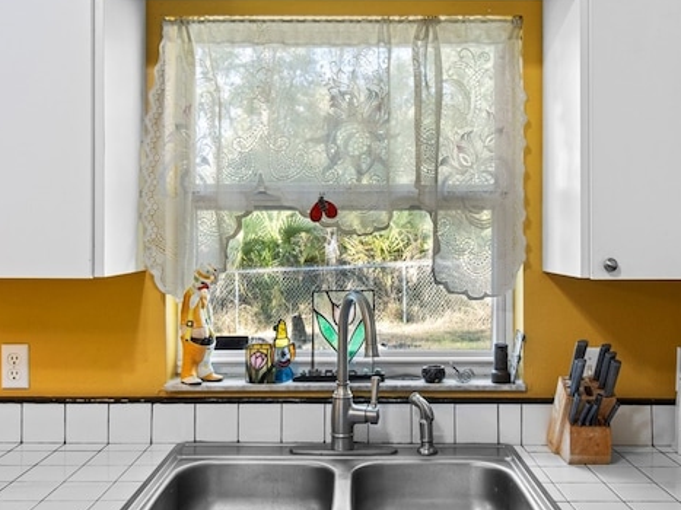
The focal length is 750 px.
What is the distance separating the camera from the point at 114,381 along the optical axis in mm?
2120

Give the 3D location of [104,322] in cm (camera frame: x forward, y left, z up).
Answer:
(212, 67, -19)

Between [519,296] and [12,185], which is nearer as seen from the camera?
[12,185]

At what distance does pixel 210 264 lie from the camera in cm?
211

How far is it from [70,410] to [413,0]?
1482 mm

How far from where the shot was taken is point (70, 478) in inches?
70.6

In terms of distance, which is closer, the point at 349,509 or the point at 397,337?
the point at 349,509

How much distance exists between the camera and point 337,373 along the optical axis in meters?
1.98

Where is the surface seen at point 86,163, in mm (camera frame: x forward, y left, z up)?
(1760, 596, 214)

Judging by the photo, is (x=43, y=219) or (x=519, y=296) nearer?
(x=43, y=219)

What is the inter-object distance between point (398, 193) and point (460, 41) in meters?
0.46

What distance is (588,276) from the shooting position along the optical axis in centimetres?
179

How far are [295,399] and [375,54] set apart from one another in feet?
3.24

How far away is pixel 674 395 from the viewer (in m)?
2.10

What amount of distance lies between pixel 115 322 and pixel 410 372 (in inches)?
33.8

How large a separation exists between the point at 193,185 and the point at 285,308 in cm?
45

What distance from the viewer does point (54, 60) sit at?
68.8 inches

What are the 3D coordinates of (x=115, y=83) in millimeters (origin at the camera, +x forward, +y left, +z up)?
(1849, 555, 423)

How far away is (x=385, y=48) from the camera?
6.87ft

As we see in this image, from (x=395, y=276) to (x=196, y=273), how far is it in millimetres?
581

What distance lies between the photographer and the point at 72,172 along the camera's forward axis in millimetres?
1755
